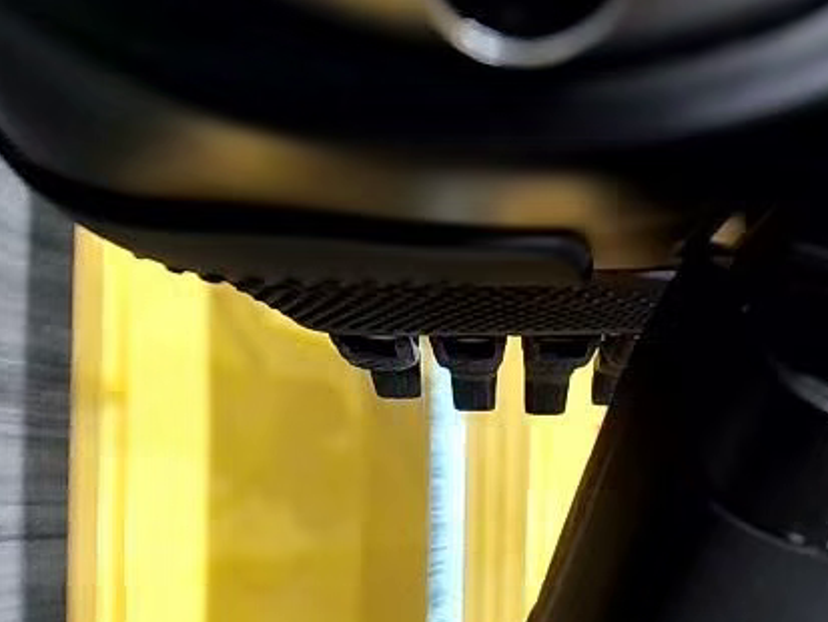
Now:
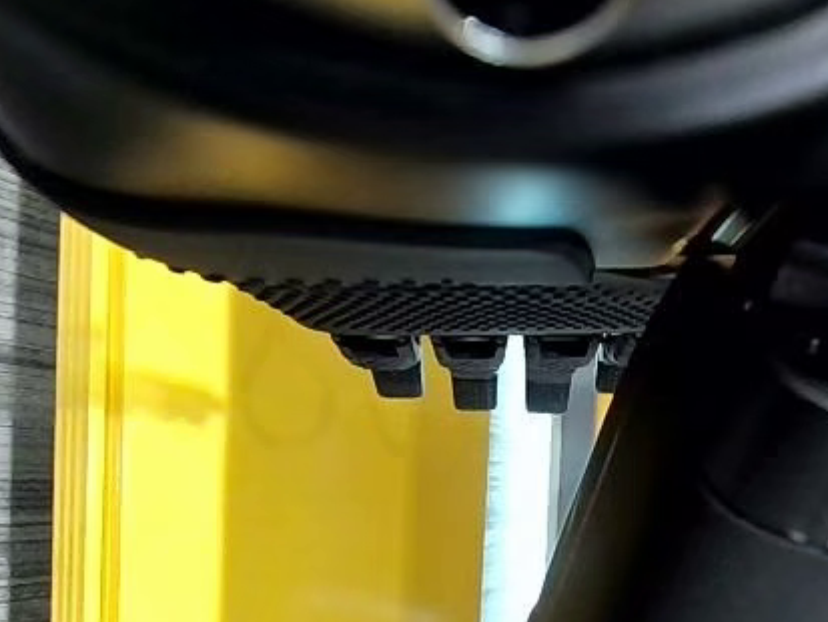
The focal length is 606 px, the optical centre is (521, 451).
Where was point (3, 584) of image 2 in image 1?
out of view
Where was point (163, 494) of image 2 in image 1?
out of view
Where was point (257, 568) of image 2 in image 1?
out of view
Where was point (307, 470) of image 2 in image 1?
[278, 609]
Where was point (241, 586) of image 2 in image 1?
out of view
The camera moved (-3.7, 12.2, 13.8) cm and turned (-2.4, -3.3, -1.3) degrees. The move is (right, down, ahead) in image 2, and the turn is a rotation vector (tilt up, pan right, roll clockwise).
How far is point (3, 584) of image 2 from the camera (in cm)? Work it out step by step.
Same point in image 1: out of view, so can't triangulate
Depth ≈ 53.3 cm
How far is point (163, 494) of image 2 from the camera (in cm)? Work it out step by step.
Same point in image 1: out of view, so can't triangulate
Depth ≈ 43.5 cm
